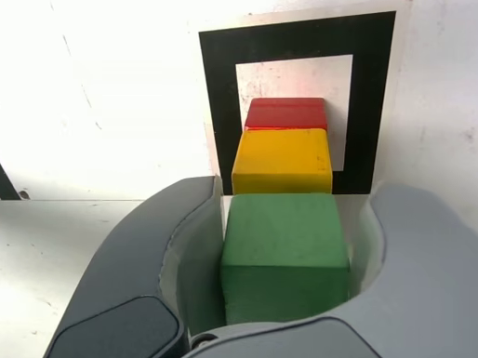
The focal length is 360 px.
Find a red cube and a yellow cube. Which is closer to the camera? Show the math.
Red cube: pixel (268, 112), depth ≈ 19.0 cm
Yellow cube: pixel (284, 161), depth ≈ 15.2 cm
Comparison: 15.2 < 19.0
Closer to the camera: yellow cube
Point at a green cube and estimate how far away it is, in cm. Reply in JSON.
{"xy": [284, 259], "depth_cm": 11.0}
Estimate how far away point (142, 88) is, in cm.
21.7
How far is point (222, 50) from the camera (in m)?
0.195
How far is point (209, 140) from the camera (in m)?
0.231
